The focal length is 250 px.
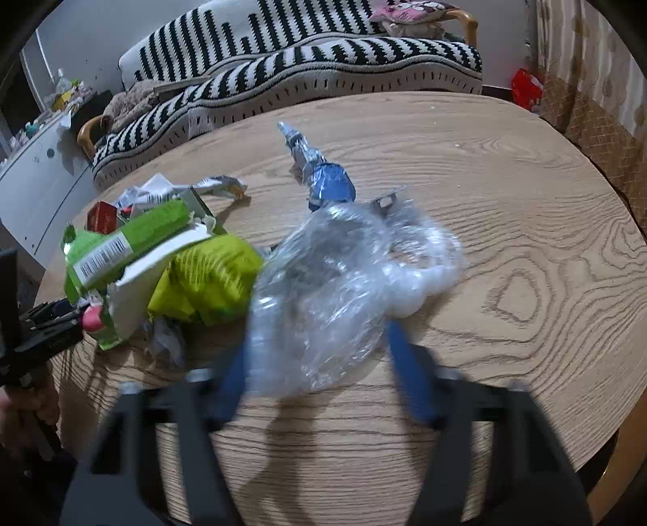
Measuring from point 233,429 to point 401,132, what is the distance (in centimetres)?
33.1

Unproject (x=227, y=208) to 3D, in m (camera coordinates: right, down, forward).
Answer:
(-0.099, -0.058, 0.234)

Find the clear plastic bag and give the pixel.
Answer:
[323, 291]

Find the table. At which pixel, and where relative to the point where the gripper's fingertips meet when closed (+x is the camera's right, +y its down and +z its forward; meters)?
(505, 194), offset (0.170, -0.103, 0.053)

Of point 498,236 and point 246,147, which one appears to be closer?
point 498,236

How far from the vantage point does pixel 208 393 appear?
69 mm

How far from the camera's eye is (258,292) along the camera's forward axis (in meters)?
0.112

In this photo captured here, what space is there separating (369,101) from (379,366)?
37.5cm

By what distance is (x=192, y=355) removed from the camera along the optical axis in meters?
0.152

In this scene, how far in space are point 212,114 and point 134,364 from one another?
75.9 cm

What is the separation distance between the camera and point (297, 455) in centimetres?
10.8

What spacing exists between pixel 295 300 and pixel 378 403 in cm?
7.3

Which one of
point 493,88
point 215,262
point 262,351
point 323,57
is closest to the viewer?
point 262,351

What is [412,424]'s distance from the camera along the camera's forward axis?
0.108 metres

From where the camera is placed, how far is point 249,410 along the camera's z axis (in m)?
0.127

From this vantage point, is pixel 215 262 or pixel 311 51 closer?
pixel 215 262

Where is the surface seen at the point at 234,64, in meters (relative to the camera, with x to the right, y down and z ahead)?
(-0.416, -0.920, 0.806)

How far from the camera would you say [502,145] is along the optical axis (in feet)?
0.738

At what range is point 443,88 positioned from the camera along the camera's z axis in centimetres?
61.8
